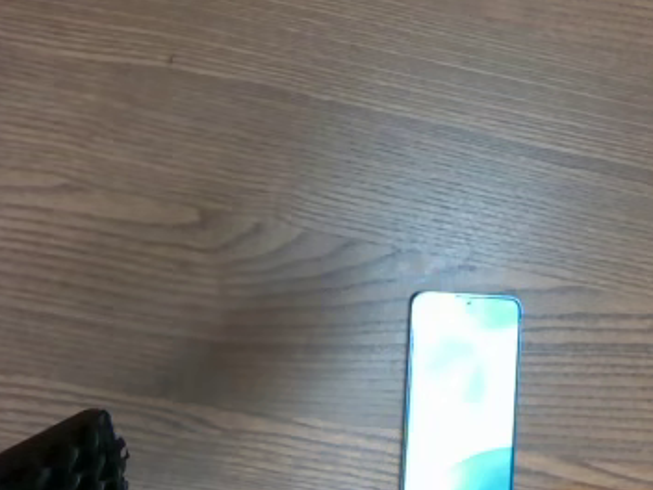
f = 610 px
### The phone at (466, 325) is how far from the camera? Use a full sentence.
The camera sees the phone at a depth of 15.9 inches.

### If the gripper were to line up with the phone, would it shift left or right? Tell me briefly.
Measured against the claw, the phone lies right.

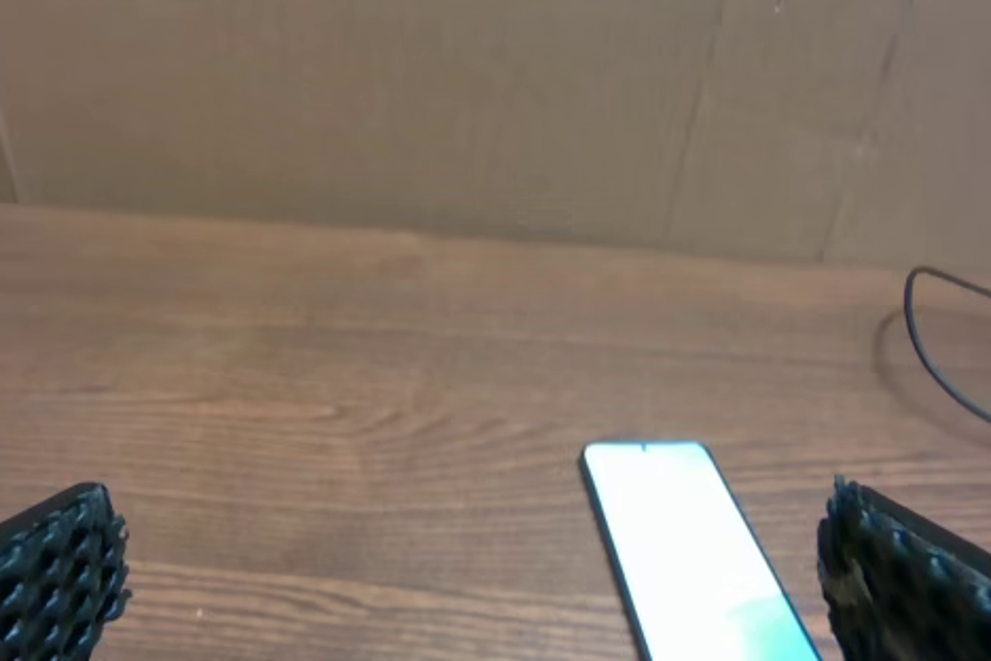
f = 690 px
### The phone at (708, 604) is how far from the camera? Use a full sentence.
The camera sees the phone at (708, 604) at a depth of 12.2 inches.

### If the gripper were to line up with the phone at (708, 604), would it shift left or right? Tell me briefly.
Measured against the claw, the phone at (708, 604) lies right.

